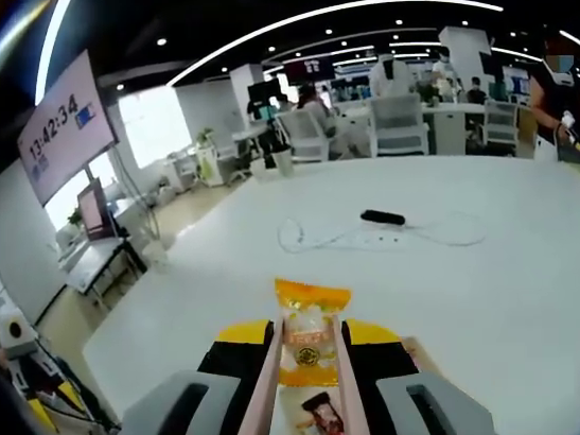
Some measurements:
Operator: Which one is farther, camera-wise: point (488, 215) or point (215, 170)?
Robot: point (215, 170)
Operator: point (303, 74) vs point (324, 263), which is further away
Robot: point (303, 74)
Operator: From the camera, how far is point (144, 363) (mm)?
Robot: 324 millimetres
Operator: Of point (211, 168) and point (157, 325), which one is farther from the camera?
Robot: point (211, 168)
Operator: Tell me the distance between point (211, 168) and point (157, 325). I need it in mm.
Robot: 3731 millimetres
